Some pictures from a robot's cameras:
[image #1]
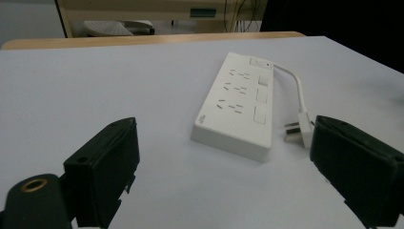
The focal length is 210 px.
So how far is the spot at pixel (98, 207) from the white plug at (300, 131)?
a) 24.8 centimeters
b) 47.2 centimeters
a) 24.8 centimeters

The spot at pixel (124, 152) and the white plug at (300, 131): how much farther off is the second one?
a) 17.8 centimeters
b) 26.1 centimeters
a) 17.8 centimeters

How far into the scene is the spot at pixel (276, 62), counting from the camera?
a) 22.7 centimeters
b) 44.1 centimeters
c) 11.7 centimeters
b) 44.1 centimeters

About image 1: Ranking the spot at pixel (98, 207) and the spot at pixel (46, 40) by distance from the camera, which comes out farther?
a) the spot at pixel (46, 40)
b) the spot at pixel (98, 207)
a) the spot at pixel (46, 40)

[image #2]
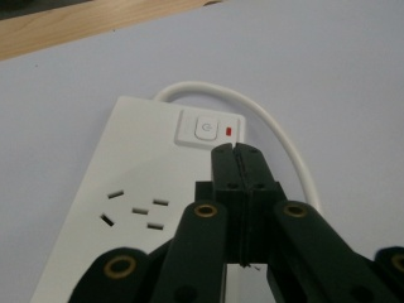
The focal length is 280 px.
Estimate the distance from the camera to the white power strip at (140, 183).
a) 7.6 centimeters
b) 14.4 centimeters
b) 14.4 centimeters

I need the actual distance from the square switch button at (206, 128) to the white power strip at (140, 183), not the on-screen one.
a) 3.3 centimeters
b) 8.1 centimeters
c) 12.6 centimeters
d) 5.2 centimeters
d) 5.2 centimeters

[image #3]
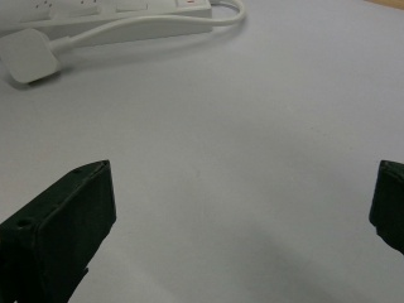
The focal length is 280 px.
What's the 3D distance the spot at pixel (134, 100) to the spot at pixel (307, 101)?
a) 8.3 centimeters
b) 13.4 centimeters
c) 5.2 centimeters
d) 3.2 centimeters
b) 13.4 centimeters

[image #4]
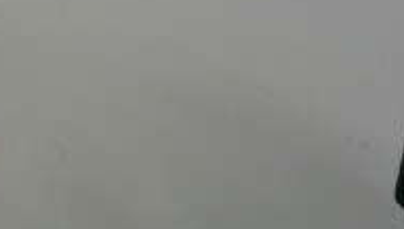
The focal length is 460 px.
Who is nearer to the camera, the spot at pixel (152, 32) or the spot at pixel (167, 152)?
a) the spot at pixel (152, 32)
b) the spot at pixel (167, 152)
b) the spot at pixel (167, 152)

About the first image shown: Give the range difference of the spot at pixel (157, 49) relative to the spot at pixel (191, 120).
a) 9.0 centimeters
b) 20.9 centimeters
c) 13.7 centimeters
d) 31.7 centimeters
c) 13.7 centimeters

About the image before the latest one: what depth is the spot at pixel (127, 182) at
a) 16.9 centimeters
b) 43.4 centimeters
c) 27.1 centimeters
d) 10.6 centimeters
a) 16.9 centimeters

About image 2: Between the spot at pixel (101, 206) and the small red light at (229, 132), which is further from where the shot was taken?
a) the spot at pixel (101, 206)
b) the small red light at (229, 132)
b) the small red light at (229, 132)

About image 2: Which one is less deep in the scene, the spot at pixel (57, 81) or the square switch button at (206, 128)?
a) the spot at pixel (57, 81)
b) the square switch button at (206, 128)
b) the square switch button at (206, 128)

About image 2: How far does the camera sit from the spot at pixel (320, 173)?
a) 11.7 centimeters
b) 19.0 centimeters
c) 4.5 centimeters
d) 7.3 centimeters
b) 19.0 centimeters

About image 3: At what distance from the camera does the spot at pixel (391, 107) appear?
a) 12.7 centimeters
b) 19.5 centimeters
b) 19.5 centimeters

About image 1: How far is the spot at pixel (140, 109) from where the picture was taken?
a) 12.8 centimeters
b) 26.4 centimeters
b) 26.4 centimeters

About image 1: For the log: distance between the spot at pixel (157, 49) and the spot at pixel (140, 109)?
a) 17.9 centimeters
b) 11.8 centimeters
a) 17.9 centimeters

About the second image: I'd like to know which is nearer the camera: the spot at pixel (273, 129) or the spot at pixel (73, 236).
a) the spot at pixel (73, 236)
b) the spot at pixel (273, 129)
a) the spot at pixel (73, 236)

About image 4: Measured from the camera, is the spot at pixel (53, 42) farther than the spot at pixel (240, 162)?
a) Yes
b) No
a) Yes

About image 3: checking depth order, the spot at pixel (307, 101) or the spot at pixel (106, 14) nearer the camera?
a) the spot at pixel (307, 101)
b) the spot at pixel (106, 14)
a) the spot at pixel (307, 101)

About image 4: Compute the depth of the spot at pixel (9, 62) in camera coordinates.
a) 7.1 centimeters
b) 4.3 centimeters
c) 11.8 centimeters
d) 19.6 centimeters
d) 19.6 centimeters

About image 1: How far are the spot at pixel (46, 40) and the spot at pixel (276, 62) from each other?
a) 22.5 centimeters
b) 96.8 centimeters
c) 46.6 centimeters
c) 46.6 centimeters

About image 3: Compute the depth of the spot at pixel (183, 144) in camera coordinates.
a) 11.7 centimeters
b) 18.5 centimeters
b) 18.5 centimeters

